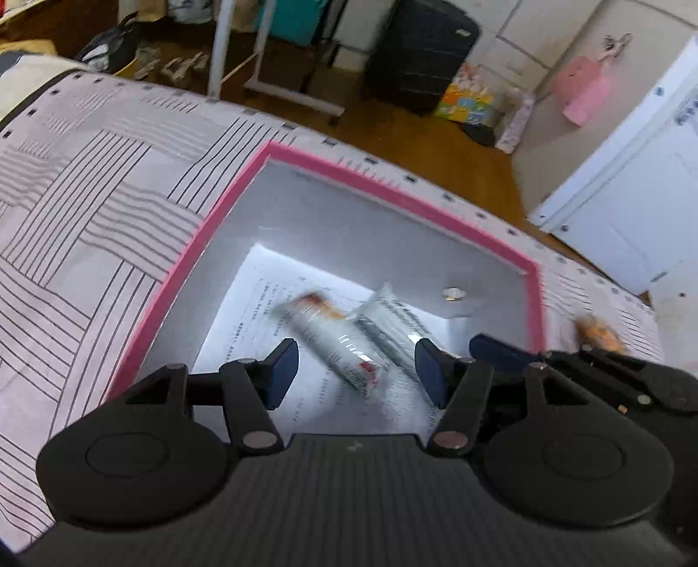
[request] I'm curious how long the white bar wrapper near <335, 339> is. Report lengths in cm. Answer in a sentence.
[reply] It's 8.5 centimeters long.
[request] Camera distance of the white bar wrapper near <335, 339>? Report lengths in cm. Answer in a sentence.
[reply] The depth is 22.0 centimeters.
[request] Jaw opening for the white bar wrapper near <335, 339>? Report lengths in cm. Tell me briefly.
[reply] Maybe 3.4 centimeters.
